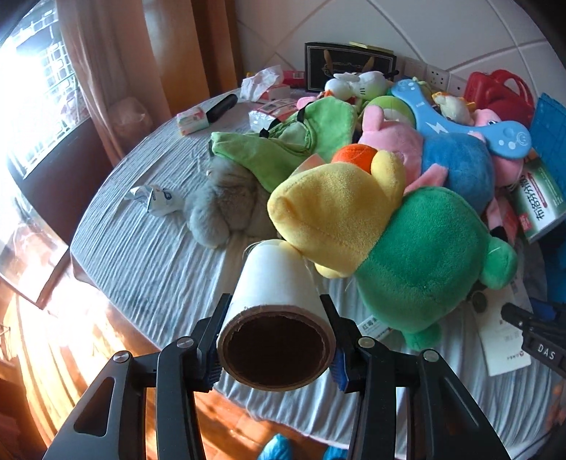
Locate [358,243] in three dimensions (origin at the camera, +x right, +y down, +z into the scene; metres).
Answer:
(0.047, 0.008, 0.134)

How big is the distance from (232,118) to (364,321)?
1.770ft

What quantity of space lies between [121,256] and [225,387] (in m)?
0.24

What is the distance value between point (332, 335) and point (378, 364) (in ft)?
0.07

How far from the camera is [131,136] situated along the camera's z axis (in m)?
1.03

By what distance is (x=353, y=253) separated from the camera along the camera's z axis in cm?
13.7

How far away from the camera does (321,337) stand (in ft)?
0.26

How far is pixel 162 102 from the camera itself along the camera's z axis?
37.75 inches

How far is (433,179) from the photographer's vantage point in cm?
18.4

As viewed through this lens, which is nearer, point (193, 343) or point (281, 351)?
point (193, 343)

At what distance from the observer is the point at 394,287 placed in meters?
0.13

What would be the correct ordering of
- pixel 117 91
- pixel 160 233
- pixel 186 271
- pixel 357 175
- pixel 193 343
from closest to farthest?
1. pixel 193 343
2. pixel 357 175
3. pixel 186 271
4. pixel 160 233
5. pixel 117 91

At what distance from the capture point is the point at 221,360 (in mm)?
72

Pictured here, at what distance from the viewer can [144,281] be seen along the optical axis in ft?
0.80

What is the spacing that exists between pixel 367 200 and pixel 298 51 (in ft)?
2.74

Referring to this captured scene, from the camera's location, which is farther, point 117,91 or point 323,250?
point 117,91

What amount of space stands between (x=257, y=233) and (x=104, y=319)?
1280 millimetres

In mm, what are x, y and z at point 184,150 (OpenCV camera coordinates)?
(-216, -177, 437)

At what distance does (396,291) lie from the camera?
0.420 ft

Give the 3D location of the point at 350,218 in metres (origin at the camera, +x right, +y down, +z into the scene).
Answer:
(0.040, -0.007, 0.131)

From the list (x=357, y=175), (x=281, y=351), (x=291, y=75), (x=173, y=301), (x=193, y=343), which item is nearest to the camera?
(x=193, y=343)

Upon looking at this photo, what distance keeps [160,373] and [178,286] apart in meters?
0.21

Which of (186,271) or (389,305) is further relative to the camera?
(186,271)
